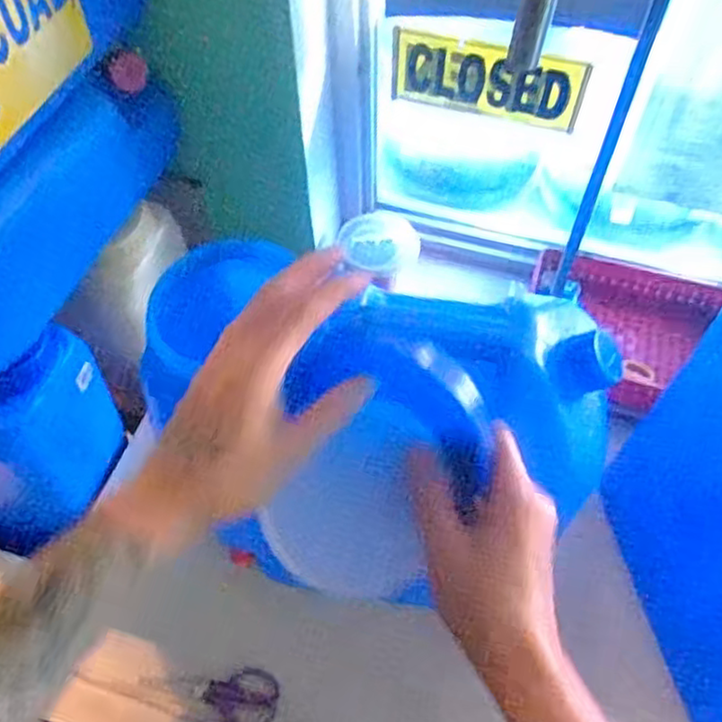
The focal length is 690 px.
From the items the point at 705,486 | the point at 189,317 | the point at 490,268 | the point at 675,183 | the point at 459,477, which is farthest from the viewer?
the point at 490,268

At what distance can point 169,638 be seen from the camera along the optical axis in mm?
702

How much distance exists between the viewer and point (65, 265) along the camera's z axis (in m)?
0.681

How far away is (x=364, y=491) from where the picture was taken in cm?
38.6

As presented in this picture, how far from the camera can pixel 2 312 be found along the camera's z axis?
61.5cm

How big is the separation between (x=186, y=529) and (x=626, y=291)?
741 millimetres

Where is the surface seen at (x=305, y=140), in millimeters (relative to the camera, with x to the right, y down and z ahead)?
(-64, -256, 801)

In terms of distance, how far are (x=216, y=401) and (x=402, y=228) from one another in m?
0.640

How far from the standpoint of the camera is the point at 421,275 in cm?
91.3

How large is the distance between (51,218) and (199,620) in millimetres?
429

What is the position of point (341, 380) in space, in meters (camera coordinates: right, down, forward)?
(-0.010, 0.010, 0.372)

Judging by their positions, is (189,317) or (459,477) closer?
(459,477)

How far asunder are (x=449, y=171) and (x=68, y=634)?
827 millimetres

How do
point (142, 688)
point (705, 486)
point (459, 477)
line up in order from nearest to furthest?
1. point (459, 477)
2. point (705, 486)
3. point (142, 688)

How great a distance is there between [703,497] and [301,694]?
0.440 m

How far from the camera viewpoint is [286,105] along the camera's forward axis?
0.836m

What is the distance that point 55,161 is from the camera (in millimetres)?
637

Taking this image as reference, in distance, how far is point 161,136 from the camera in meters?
0.774

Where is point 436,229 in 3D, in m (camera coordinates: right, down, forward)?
(0.105, -0.182, 0.953)

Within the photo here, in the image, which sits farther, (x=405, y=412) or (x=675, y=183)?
(x=675, y=183)

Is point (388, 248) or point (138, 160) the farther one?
point (388, 248)

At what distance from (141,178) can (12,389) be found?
0.267 metres

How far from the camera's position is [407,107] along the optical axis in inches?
36.56
